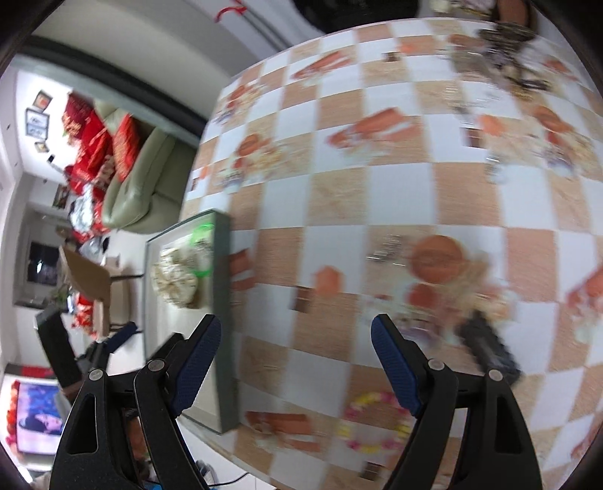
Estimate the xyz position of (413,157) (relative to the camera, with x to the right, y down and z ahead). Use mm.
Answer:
(115, -98, 192)

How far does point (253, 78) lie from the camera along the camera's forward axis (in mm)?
362

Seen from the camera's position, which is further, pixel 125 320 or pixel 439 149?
pixel 125 320

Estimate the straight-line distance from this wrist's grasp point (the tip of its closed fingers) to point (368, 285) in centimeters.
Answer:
9.5

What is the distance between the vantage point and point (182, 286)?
289mm

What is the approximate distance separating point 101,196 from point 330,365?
2.05m

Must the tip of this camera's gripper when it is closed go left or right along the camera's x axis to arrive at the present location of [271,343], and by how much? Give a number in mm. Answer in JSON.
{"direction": "left", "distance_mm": 28}

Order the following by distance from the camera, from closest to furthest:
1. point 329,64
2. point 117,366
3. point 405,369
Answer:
point 405,369 → point 329,64 → point 117,366

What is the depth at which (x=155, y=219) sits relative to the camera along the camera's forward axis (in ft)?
3.34

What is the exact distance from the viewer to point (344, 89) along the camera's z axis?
9.74 inches

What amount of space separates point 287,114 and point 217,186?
154 millimetres

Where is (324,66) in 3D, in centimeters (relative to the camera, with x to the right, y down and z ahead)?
(4.5, -30.0, 27.1)

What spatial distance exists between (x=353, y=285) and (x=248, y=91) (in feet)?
1.32

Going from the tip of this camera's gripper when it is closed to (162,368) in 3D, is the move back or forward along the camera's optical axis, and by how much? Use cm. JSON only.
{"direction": "back", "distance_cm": 6.0}

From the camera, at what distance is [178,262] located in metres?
0.31

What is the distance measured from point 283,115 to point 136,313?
6.741 ft

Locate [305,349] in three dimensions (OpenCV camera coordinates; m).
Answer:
(0.010, 0.091, 0.218)

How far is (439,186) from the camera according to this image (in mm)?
176

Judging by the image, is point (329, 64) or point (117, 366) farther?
point (117, 366)

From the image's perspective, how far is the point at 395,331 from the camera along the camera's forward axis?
0.09 metres

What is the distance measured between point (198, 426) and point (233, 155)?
441 millimetres

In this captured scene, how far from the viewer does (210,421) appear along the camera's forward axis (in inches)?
9.66

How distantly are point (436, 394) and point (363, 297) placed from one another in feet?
0.48

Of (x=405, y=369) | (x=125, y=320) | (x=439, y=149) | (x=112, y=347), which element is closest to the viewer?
(x=405, y=369)

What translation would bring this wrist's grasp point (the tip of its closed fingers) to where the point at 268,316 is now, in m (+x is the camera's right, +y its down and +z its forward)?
(-0.031, 0.028, 0.119)

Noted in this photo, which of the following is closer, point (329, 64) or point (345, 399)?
point (345, 399)

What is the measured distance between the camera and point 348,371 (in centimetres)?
19.2
